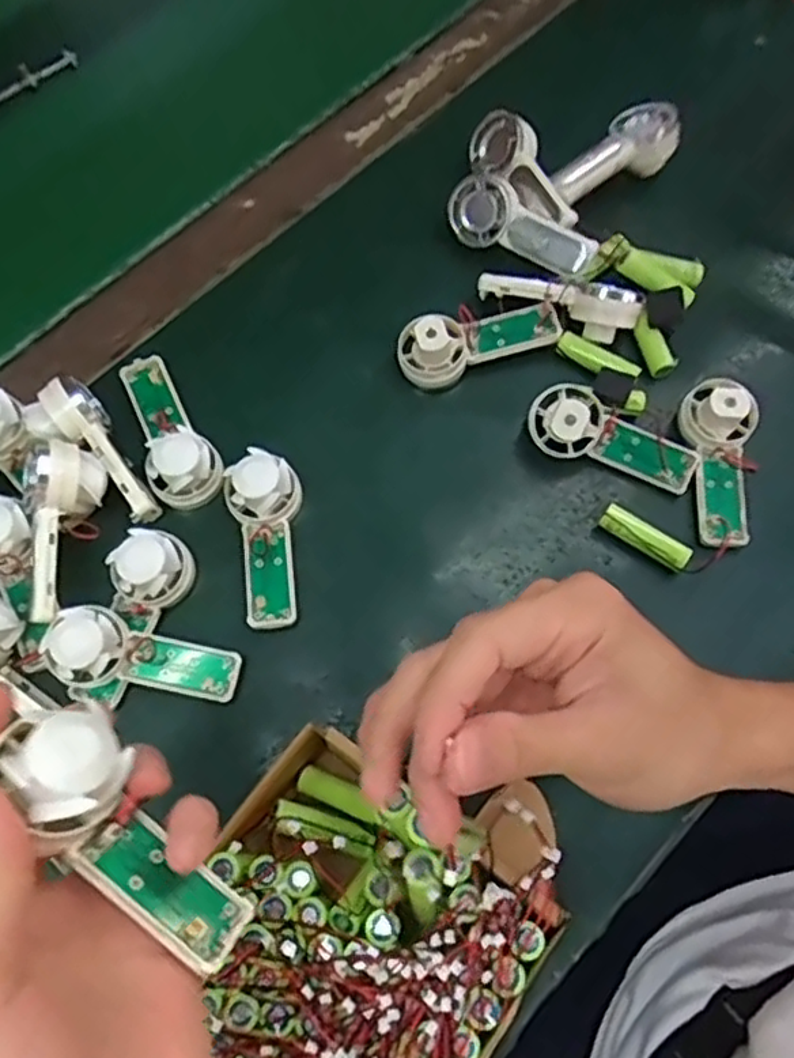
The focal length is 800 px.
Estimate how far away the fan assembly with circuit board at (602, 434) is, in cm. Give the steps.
Edge pixels: (527, 411), (698, 463)
Actual size ~ 9.8 cm
Size in the image = sqrt((698 - 527)**2 + (463 - 411)**2) = 179 px
Distance = focal length * actual size / size in the image = 800 * 9.8 / 179 = 43.8 cm
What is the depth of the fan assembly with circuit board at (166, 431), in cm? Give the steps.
Edge pixels: (121, 367), (205, 504)
Actual size ~ 8.8 cm
Size in the image = sqrt((205 - 121)**2 + (504 - 367)**2) = 161 px
Distance = focal length * actual size / size in the image = 800 * 8.8 / 161 = 43.7 cm
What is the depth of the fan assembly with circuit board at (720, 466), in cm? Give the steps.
Edge pixels: (717, 378), (717, 549)
Actual size ~ 9.2 cm
Size in the image = 549 - 378 = 171 px
Distance = focal length * actual size / size in the image = 800 * 9.2 / 171 = 43.0 cm
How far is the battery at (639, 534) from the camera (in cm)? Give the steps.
Edge pixels: (602, 513), (688, 564)
Actual size ~ 5.4 cm
Size in the image = sqrt((688 - 602)**2 + (564 - 513)**2) = 100 px
Distance = focal length * actual size / size in the image = 800 * 5.4 / 100 = 43.2 cm
